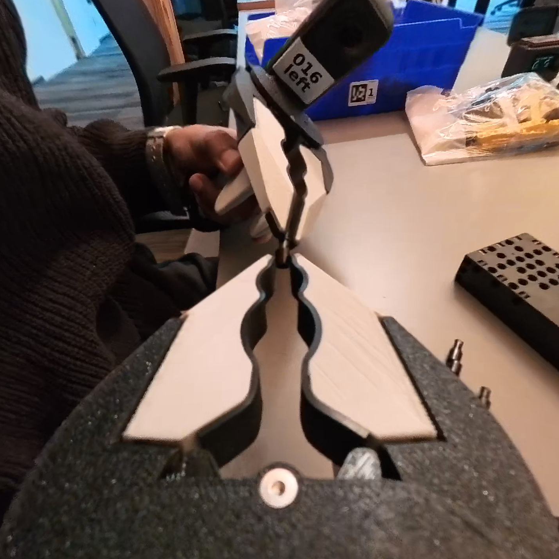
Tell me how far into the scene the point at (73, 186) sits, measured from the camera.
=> 21.6 cm.
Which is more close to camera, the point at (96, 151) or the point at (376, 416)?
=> The point at (376, 416).
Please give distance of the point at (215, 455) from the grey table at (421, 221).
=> 27.7 cm.
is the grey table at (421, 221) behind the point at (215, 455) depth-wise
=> Yes.
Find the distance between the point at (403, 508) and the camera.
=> 4.8 cm.
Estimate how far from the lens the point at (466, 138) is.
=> 35.6 cm.
